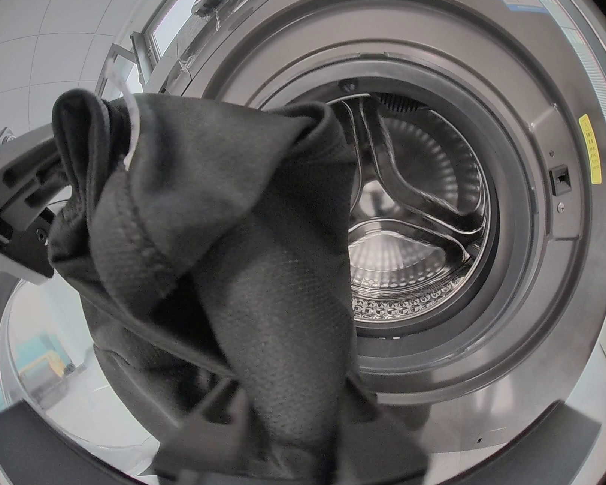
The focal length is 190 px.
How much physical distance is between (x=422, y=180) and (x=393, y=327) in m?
0.300

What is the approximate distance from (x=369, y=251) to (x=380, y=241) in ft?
0.123

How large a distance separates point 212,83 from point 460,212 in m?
0.486

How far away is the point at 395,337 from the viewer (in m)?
0.236

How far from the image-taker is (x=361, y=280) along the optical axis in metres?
0.496

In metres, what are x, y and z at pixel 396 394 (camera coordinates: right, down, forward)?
(0.127, 0.197, 0.202)

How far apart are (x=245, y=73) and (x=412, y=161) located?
0.353 m

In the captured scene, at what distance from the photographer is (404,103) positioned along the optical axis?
0.154 meters

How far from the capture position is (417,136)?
34.7cm

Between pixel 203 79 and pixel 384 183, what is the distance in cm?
36.2

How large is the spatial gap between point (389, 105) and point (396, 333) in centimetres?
27.7

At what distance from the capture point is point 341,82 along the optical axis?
131mm

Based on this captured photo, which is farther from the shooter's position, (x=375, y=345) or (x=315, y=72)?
(x=375, y=345)

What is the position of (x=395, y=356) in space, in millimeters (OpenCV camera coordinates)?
(110, 131, 195)

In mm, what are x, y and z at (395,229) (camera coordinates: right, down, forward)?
(211, -29, 424)

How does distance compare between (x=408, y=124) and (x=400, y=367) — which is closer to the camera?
(x=400, y=367)

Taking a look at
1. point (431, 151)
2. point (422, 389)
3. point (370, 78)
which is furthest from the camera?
point (431, 151)

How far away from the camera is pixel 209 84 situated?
16.6cm

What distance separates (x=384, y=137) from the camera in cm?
36.9

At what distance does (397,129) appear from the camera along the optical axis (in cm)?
35.9

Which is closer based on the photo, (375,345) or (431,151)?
(375,345)

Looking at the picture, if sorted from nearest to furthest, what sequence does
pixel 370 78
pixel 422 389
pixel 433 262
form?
pixel 370 78
pixel 422 389
pixel 433 262

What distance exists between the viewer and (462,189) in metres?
0.337
